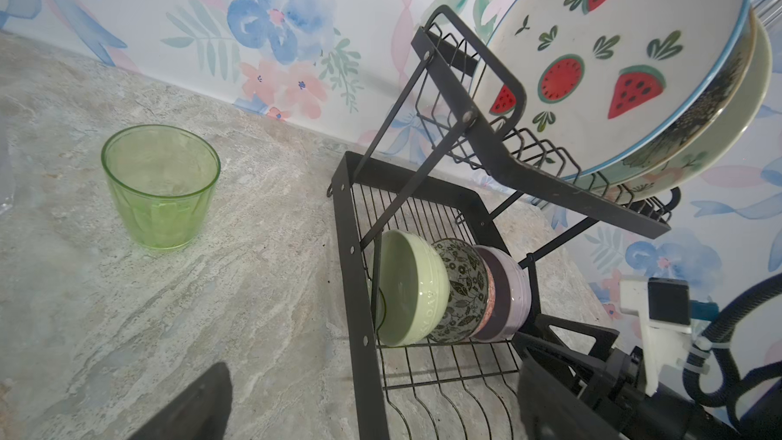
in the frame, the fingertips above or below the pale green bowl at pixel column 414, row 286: Below
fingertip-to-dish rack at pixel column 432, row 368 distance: 30.1 cm
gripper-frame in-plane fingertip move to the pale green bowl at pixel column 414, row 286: Right by 4.1 cm, down by 9.9 cm
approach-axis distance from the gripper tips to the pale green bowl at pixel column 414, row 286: 15.7 cm
